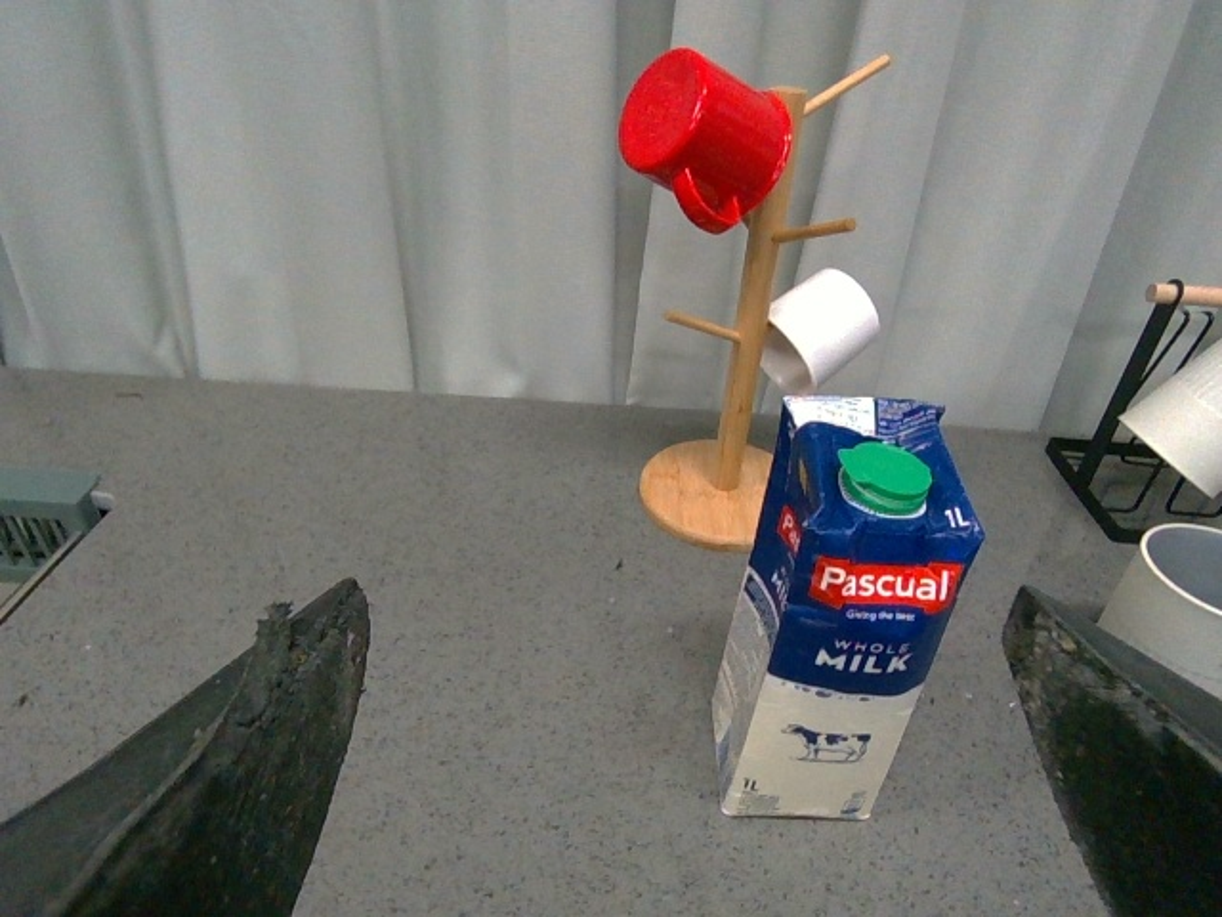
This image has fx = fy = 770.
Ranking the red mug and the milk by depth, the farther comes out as the red mug.
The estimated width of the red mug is 9.4 cm.
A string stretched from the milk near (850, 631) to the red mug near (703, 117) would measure 26.1 cm.
